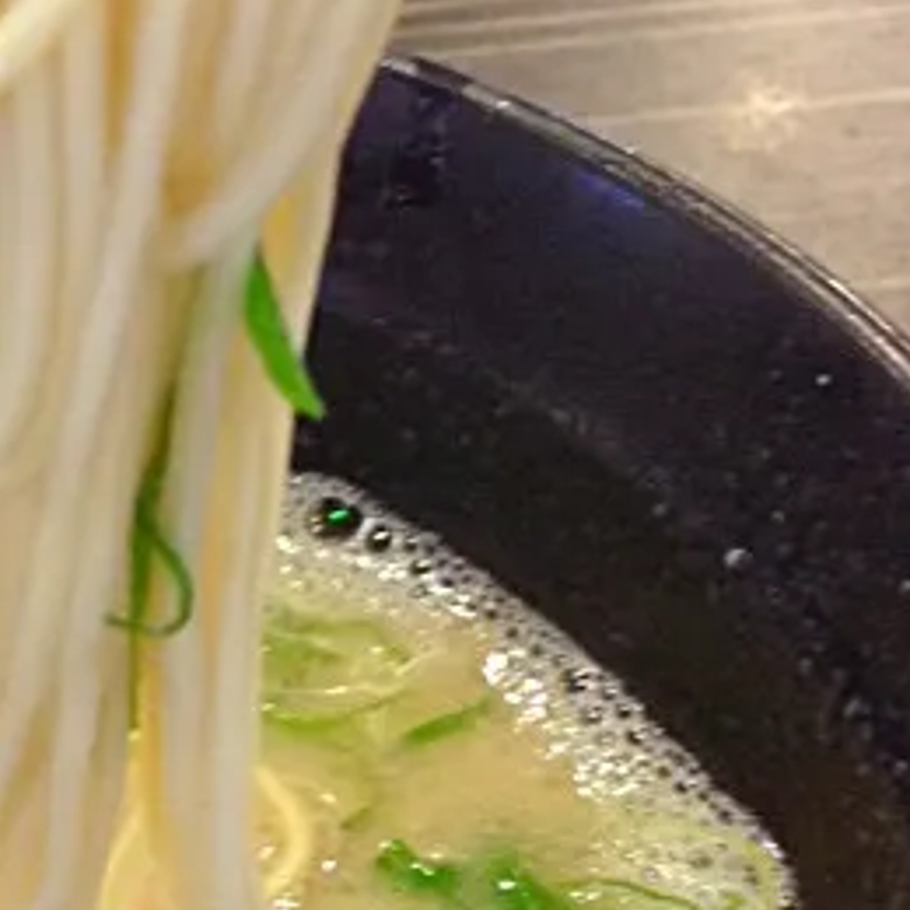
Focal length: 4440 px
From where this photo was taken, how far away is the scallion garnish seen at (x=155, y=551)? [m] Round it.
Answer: 0.36 meters
